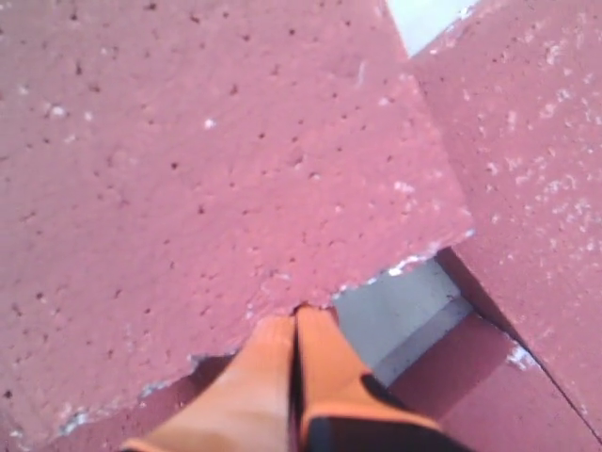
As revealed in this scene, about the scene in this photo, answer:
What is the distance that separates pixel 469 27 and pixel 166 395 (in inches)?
7.68

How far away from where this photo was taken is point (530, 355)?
0.206 m

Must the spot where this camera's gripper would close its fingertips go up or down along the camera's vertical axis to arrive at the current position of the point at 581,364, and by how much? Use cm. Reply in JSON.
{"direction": "down", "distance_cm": 3.8}

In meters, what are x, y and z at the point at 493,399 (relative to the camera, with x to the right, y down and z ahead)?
(0.085, 0.085, 0.206)

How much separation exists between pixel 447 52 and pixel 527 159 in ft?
0.184

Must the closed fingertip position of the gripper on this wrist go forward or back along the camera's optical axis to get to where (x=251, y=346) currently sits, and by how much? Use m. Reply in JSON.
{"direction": "back", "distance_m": 0.032}

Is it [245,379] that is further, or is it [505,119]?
[505,119]

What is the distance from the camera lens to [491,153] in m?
0.194

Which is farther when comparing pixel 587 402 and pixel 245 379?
pixel 587 402

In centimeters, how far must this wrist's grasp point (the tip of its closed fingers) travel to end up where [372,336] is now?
13.9

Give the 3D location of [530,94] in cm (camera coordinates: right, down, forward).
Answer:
(9.5, -4.7, 19.3)

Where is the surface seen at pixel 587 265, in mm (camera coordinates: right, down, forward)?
(124, 25, 202)

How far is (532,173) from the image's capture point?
19.7cm

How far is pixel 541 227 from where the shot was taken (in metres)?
0.199

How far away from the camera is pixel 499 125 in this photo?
19.3 cm

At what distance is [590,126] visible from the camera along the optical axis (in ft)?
0.647

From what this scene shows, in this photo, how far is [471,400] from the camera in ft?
0.674

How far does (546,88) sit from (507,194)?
1.81 inches

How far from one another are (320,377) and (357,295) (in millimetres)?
171

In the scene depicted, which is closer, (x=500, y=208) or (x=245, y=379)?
(x=245, y=379)

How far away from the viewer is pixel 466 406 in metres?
0.206

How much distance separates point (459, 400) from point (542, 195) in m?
0.096

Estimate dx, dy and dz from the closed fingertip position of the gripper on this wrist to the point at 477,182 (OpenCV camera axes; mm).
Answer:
(75, -42, 74)

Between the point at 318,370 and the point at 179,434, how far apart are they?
27 millimetres

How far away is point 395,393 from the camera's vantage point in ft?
0.800
